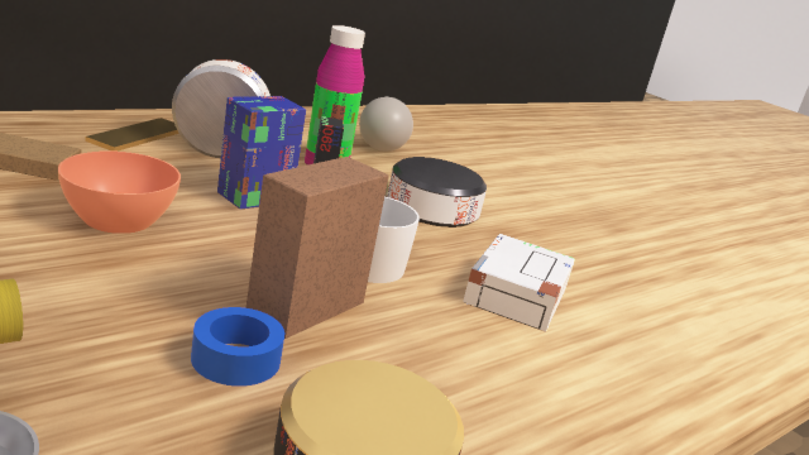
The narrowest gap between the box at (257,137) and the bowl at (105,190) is 2.1 inches.
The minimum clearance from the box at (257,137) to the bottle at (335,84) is 2.9 inches.
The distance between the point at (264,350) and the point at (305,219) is 2.9 inches.
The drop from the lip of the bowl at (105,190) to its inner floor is 1.1 inches.
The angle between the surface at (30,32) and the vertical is 0 deg.
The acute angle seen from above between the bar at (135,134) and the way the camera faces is 19 deg.
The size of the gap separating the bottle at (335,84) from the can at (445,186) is 2.3 inches.
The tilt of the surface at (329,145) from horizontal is 90 deg.
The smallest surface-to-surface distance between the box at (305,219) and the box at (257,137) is 4.8 inches.
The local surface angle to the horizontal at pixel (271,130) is 90 deg.
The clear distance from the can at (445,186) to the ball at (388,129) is 3.2 inches.
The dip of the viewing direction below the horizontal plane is 23 deg.
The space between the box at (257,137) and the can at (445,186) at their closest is 3.4 inches.
